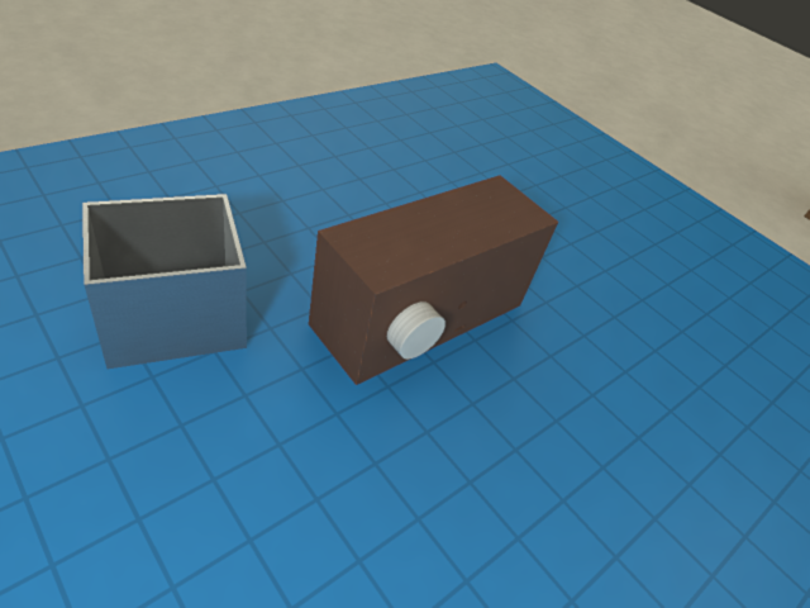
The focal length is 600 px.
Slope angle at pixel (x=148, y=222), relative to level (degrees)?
90

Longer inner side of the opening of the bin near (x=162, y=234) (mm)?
88

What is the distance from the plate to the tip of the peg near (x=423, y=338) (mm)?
16

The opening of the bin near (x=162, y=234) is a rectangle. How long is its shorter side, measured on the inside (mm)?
74

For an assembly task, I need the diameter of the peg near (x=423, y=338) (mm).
39

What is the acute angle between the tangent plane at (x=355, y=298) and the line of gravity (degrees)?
0

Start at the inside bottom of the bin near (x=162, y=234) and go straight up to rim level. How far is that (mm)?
78

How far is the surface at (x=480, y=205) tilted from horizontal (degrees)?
0

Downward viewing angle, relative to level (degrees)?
44

